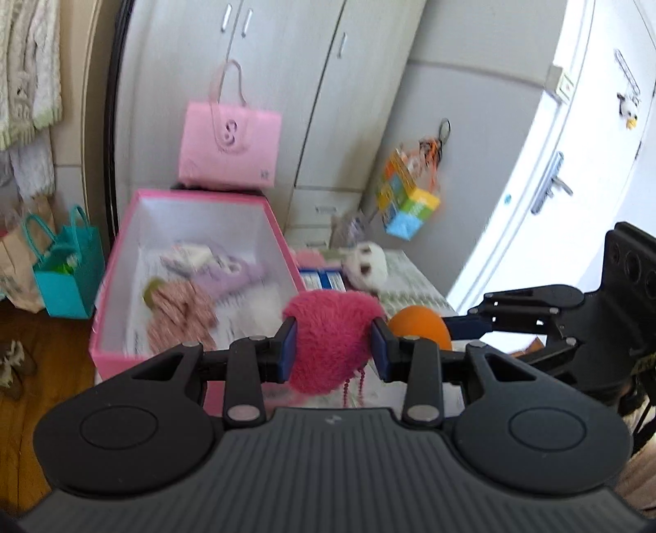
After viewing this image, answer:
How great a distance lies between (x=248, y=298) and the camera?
0.41 m

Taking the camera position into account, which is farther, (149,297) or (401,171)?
(401,171)

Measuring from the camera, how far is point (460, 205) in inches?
34.84

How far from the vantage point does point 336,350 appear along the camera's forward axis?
0.14 meters

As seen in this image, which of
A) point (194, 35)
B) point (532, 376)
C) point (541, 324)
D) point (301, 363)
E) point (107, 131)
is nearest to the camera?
point (532, 376)

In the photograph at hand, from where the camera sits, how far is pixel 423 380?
7.5 cm

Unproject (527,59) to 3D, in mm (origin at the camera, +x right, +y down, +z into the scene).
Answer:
(555, -545, 596)

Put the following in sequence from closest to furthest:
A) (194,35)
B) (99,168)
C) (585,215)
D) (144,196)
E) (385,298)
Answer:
(144,196) → (385,298) → (194,35) → (585,215) → (99,168)

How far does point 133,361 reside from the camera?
17.9 centimetres

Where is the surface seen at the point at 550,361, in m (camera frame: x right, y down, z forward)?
(0.126, 0.062, 0.135)

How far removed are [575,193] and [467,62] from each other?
0.59m

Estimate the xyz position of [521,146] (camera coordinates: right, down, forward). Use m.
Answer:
(0.513, -0.286, 0.672)

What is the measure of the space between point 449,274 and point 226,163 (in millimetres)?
781

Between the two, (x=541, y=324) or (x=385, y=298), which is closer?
(x=541, y=324)

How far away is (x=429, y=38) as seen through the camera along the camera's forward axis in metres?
0.97

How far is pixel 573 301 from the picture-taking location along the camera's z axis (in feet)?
0.58

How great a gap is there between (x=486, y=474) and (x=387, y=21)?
1.28 m

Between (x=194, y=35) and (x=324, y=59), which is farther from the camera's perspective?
(x=324, y=59)

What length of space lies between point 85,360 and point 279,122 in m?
1.09

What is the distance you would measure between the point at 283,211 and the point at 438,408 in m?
1.23

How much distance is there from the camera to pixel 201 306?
321mm

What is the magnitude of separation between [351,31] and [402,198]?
2.122 ft

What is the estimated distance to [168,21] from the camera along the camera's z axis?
631mm
